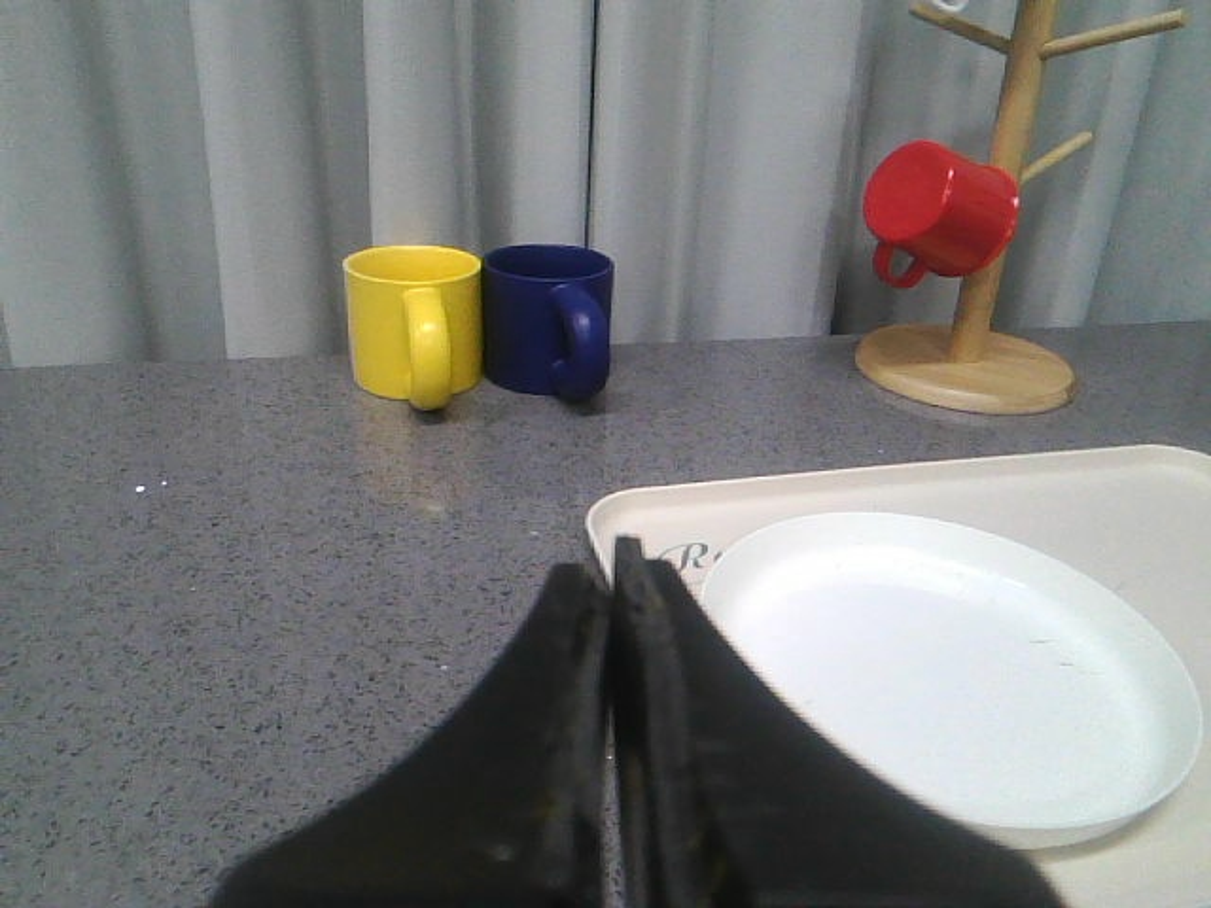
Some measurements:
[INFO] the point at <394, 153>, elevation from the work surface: 139 mm
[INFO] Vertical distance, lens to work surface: 248 mm
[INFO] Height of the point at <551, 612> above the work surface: 186 mm
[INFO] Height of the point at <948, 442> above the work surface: 0 mm
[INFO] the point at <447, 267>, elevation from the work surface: 70 mm
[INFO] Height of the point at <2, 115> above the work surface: 160 mm
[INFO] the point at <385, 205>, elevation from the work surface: 105 mm
